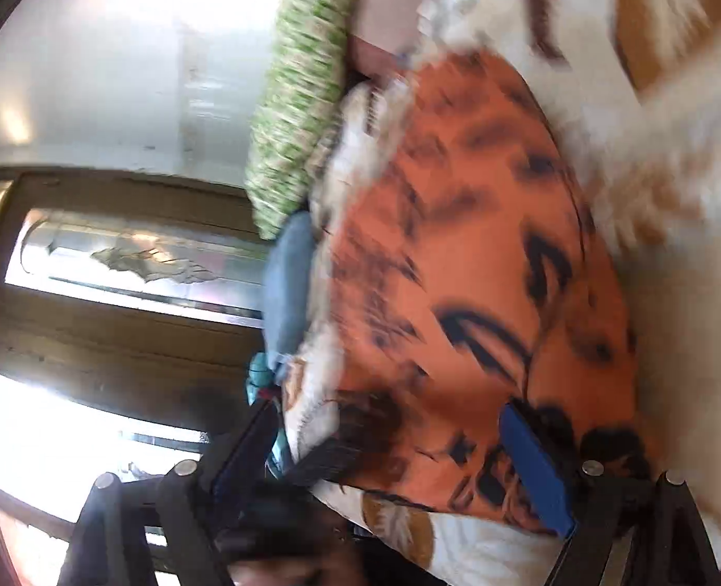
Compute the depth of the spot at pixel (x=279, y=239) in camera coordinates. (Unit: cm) That's 76.3 cm.
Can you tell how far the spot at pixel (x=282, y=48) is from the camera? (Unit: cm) Maybe 43.7 cm.
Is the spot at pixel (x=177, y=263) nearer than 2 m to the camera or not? Yep.
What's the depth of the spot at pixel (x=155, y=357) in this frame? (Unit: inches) Estimated at 38.0 in.
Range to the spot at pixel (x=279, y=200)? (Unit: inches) Somewhere near 27.5 in.
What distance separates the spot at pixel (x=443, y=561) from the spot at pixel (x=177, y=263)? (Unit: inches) The distance is about 50.4 in.
